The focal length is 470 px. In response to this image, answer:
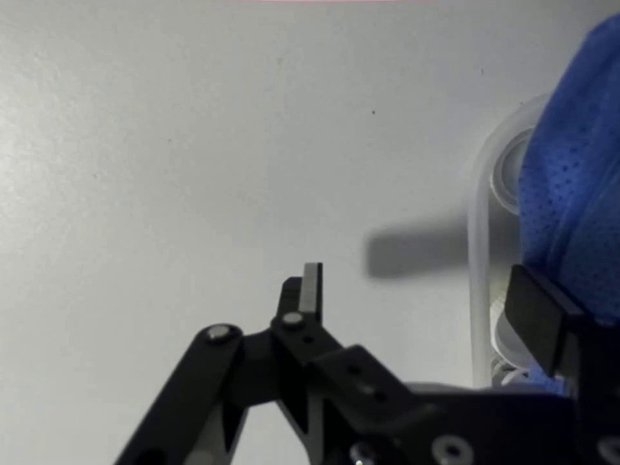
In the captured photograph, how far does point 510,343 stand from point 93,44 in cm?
19.9

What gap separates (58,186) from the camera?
7.56 inches

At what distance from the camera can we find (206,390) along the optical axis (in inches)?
3.82

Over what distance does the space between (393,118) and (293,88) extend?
38 mm

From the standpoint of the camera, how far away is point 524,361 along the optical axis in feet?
0.636

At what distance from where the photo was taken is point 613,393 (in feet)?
0.275

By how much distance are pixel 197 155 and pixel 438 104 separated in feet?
0.302

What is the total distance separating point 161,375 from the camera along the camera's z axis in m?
0.220

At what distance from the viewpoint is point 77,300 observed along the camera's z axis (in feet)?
0.689

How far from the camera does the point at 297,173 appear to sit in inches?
7.18

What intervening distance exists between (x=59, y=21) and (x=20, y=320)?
127 mm

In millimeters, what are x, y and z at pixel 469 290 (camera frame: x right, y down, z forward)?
(66, 24, 193)

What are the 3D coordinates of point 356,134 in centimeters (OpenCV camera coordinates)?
(1.7, -3.7, 17.5)

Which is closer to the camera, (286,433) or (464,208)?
(464,208)

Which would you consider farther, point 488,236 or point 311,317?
point 488,236

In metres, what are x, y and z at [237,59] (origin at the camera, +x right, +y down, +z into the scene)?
(-0.026, -0.062, 0.170)

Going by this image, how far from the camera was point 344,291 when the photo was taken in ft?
0.651

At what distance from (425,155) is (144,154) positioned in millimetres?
107

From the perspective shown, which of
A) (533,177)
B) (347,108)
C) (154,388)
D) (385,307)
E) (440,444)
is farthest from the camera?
(154,388)

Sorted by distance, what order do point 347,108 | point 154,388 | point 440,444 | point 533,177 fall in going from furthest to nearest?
point 154,388 > point 347,108 > point 533,177 > point 440,444

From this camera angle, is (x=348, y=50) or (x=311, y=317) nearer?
(x=311, y=317)

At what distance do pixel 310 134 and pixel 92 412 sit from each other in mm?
169

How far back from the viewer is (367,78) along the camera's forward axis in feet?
0.552
